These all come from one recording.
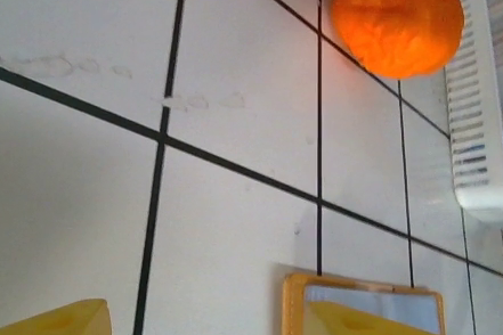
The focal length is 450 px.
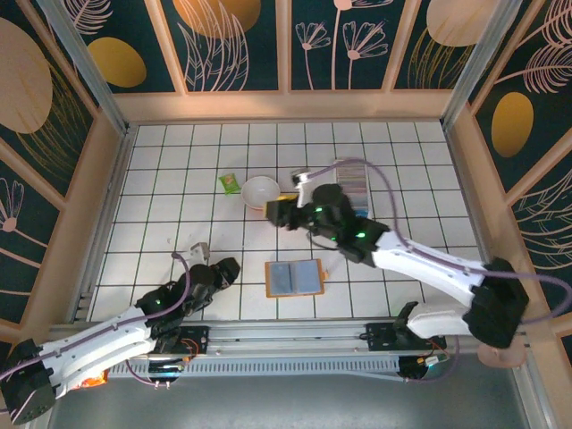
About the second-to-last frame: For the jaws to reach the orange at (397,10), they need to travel 0.101 meters to the right, 0.038 meters up and 0.175 meters forward.
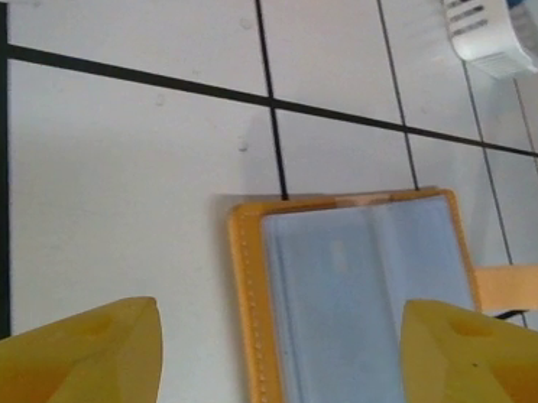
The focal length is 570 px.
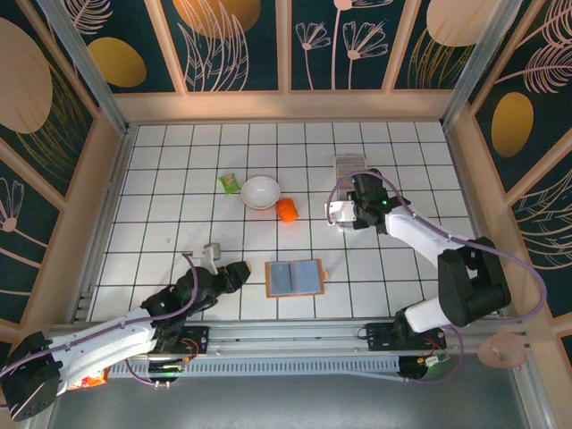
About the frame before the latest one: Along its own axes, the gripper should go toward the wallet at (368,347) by 0.032 meters to the right and 0.085 meters down.
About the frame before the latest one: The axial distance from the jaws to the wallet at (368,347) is 0.072 meters.
